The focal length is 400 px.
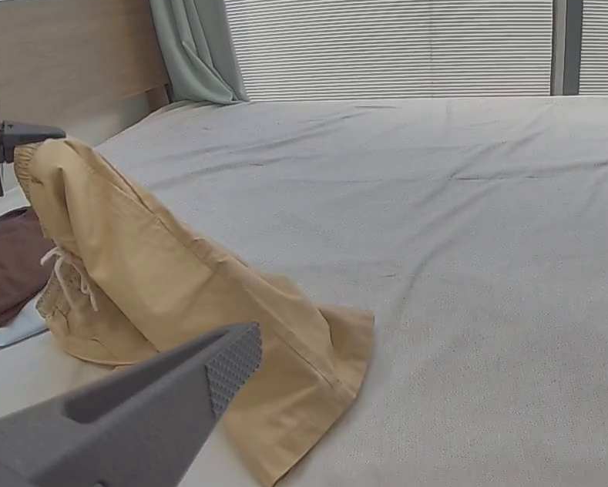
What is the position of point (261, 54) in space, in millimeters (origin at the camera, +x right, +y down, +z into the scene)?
(-207, -746, 1549)

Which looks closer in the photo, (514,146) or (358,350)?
(358,350)

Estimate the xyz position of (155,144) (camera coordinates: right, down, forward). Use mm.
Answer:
(-455, -271, 1203)

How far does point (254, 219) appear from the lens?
761mm

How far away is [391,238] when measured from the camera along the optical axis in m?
0.633

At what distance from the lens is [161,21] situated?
1.393 metres

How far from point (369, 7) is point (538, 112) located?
76.6 cm

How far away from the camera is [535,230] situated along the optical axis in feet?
1.843

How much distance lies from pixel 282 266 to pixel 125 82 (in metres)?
1.197

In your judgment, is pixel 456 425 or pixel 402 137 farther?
pixel 402 137

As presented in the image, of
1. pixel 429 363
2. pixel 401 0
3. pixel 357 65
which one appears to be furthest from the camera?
pixel 357 65

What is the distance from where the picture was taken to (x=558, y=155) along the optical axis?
76.0 centimetres

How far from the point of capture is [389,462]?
0.349 meters

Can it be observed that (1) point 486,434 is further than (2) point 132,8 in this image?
No

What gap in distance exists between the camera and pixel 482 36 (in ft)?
4.077

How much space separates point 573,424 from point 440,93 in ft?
4.475

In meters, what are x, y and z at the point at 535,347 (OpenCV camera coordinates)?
(0.239, 0.127, 0.394)

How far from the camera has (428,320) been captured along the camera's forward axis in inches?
18.63

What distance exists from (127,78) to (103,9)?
0.863 ft

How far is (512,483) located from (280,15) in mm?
1608

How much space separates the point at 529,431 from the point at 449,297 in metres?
0.202

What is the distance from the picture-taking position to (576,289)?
439 mm

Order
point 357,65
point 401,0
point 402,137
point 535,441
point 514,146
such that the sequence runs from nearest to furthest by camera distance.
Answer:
point 535,441 < point 514,146 < point 402,137 < point 401,0 < point 357,65
